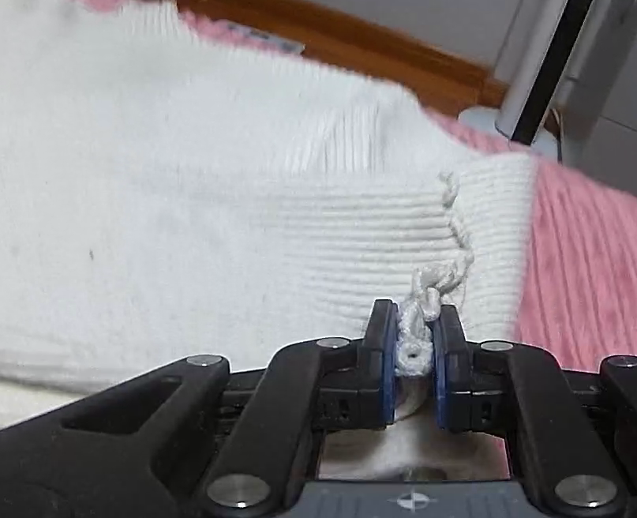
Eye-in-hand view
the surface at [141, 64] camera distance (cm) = 23
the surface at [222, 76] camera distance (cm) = 23
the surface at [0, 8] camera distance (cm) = 24
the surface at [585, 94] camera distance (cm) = 123
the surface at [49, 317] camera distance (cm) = 14
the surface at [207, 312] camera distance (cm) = 14
